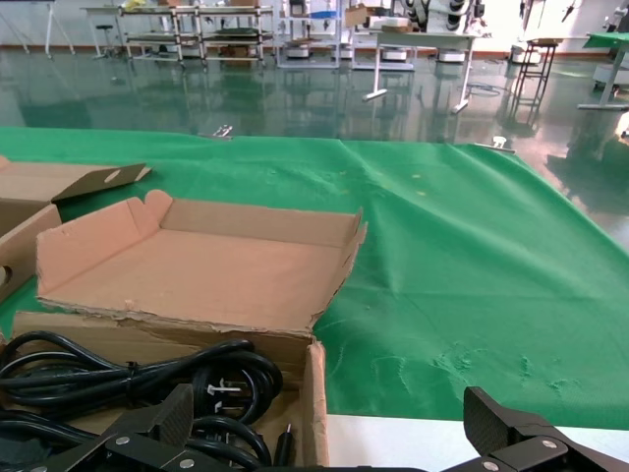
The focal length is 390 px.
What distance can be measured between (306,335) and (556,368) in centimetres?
18.8

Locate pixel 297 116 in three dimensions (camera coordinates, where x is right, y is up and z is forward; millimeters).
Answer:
(-164, 1037, 3300)

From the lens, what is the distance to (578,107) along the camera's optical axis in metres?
3.363

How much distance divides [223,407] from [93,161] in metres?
0.549

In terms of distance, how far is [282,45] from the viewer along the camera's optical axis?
15.734ft

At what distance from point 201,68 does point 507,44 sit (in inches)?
139.89

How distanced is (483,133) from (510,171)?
259.0 cm

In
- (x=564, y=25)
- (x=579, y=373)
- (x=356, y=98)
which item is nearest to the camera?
(x=579, y=373)

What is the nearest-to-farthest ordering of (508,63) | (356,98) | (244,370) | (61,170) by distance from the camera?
(244,370), (61,170), (356,98), (508,63)

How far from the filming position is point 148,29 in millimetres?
5026

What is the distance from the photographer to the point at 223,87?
4119mm

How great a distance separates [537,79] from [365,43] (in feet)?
6.485

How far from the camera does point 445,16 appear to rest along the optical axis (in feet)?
8.738

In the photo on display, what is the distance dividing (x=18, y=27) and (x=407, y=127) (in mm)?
5668

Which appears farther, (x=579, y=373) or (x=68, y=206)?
(x=68, y=206)

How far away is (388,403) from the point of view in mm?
257

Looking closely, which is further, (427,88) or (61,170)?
(427,88)

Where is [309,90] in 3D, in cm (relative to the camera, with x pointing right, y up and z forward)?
(-7.5, 149.4, 391.7)

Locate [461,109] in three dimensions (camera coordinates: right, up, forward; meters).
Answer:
(1.271, 1.122, 3.361)

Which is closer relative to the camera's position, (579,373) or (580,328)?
(579,373)

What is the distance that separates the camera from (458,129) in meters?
2.986

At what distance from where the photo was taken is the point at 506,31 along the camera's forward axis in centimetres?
398.1

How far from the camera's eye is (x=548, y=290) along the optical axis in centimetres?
35.6
